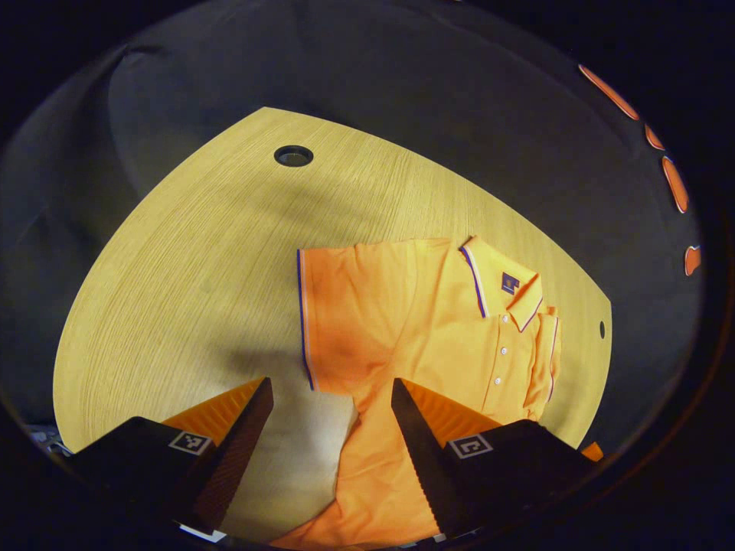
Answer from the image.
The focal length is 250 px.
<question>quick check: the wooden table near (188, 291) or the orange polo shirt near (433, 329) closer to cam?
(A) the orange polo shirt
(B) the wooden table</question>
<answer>B</answer>
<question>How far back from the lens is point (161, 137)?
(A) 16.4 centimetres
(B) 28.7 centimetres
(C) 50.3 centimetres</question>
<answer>B</answer>
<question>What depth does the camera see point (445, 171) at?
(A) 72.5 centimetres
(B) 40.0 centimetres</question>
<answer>B</answer>
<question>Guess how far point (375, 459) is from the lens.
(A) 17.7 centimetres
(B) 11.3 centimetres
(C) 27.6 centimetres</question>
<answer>A</answer>
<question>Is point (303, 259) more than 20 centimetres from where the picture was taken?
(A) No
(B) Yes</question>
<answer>B</answer>
